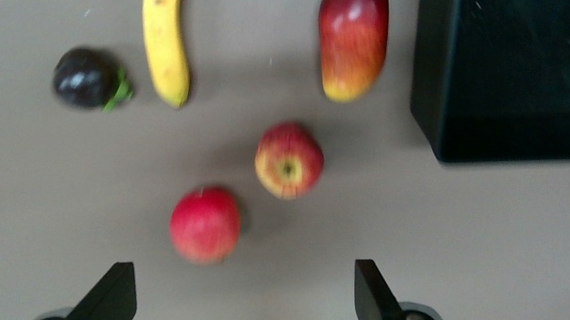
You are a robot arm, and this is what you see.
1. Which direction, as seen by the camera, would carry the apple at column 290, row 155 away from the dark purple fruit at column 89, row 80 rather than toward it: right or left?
Right.
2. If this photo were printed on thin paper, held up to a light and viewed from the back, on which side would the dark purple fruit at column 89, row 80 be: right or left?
Right.
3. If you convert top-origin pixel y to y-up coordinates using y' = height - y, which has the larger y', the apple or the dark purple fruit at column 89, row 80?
The dark purple fruit.
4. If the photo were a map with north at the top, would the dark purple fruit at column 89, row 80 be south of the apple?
No.
